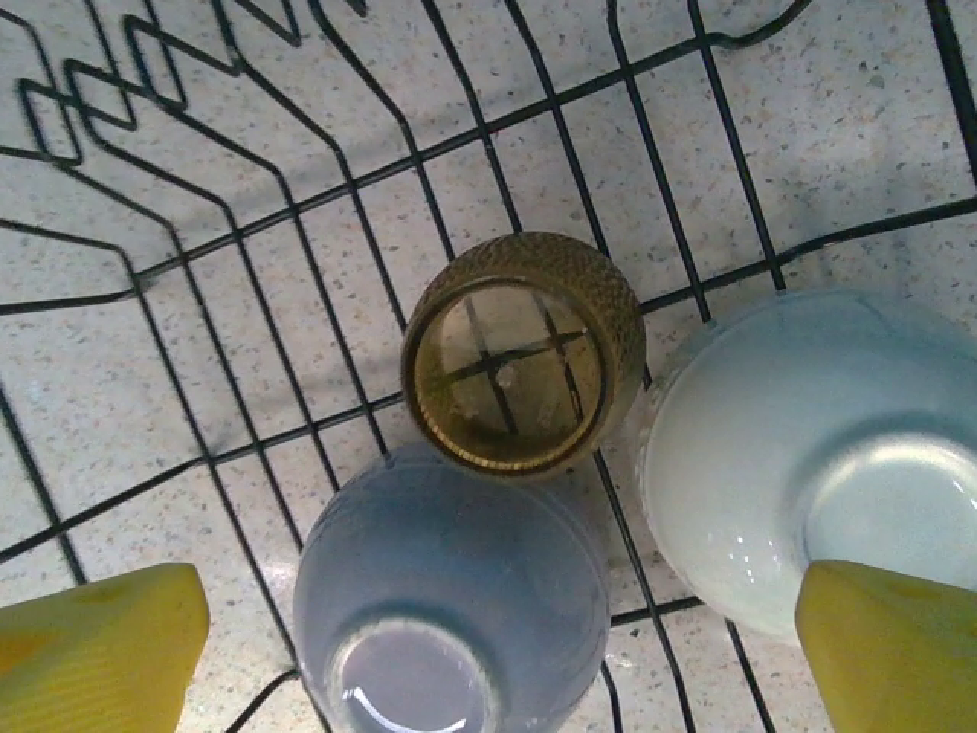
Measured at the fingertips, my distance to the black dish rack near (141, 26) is 26 cm.
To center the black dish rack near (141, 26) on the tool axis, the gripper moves 14 cm to the left and 9 cm up.
